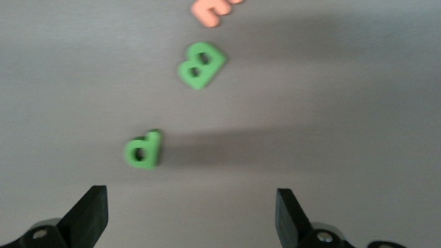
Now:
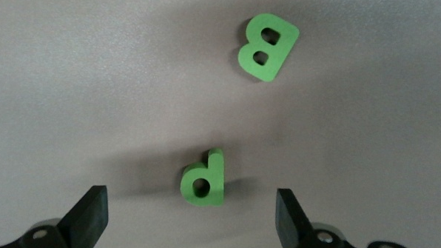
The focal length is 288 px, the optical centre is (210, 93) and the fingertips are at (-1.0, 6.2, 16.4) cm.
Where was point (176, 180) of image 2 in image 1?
[122, 145]
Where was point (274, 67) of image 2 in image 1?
[203, 80]
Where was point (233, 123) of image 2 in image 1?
[170, 113]
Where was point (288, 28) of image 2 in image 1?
[218, 55]
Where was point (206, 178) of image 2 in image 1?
[145, 148]
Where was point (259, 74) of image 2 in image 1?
[191, 83]
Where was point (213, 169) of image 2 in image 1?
[151, 142]
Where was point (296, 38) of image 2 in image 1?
[221, 64]
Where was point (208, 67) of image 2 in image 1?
[157, 72]
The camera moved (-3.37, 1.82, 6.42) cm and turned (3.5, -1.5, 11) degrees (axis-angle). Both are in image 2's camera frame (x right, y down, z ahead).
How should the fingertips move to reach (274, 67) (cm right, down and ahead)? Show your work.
Same point in image 1: (203, 80)
Lens distortion: small
With the camera's turn undone = (203, 80) rotated by (-3.5, 1.5, -11) degrees = (210, 98)
Shift in x = 210 - 274 = -64 px
Pixels from centre = 210 - 210 = 0 px
Depth = (focal length · move right - pixels from centre · move ahead) / shift = (288 · (-3.37) - 0 · 6.42) / (-64) = (-970.56 - 0) / (-64) = -970.56 / (-64) = 15.2 cm
Right of the camera = (x - centre x) · depth / focal length = (274 - 210) · 15.2 / 288 = 3.4 cm
Down from the camera = (y - centre y) · depth / focal length = (67 - 93) · 15.2 / 288 = -1.4 cm
From the fingertips = (right, down, depth) - fingertips = (3.4, -1.4, 15.2) - (-1.0, 6.2, 16.4) = (4.4, -7.6, -1.2) cm
Between the fingers? no
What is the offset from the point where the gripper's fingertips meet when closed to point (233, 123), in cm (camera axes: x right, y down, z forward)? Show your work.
Same point in image 1: (170, 113)
Lens distortion: small
With the camera's turn undone = (170, 113) rotated by (-3.5, 1.5, -11) degrees = (184, 137)
Shift in x = 184 - 233 = -49 px
Pixels from centre = 184 - 210 = -26 px
Depth = (focal length · move right - pixels from centre · move ahead) / shift = (288 · (-3.37) - (-26) · 6.42) / (-49) = (-970.56 - (-166.92)) / (-49) = -803.64 / (-49) = 16.4 cm
Right of the camera = (x - centre x) · depth / focal length = (233 - 210) · 16.4 / 288 = 1.3 cm
Down from the camera = (y - centre y) · depth / focal length = (123 - 93) · 16.4 / 288 = 1.7 cm
From the fingertips = (right, down, depth) - fingertips = (1.3, 1.7, 16.4) - (-1.0, 6.2, 16.4) = (2.3, -4.5, 0.0) cm
Between the fingers? no
